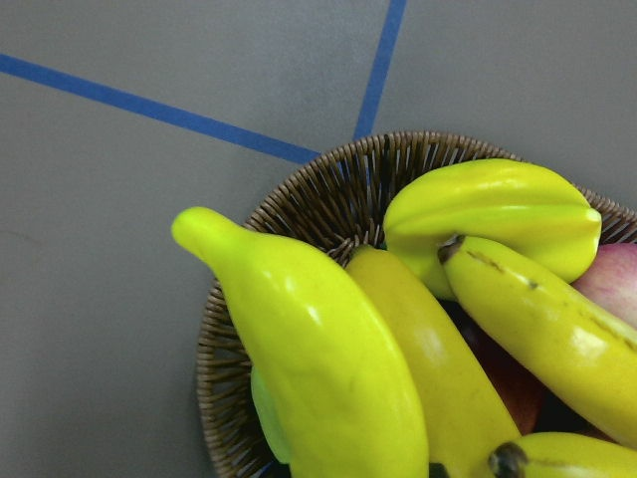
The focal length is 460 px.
the spot at pixel (97, 365) depth (from camera) - 250 millimetres
proximity winner the spot at pixel (361, 64) vs the spot at pixel (458, 262) - the spot at pixel (458, 262)
range to the spot at pixel (253, 391) - 220 millimetres
range to the spot at pixel (179, 444) - 251 millimetres
closer to camera (the spot at pixel (474, 283) vs the spot at pixel (221, 229)) - the spot at pixel (221, 229)
point-to-point distance the spot at pixel (361, 64)–the spot at pixel (179, 444) - 246 millimetres
